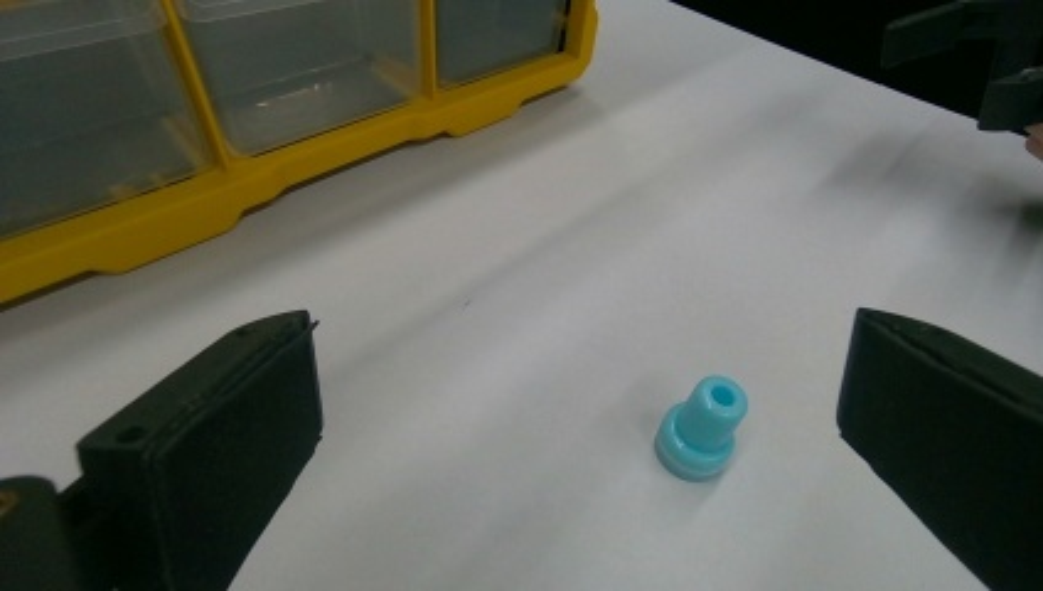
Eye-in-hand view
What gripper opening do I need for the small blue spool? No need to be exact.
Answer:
Around 2 cm across.
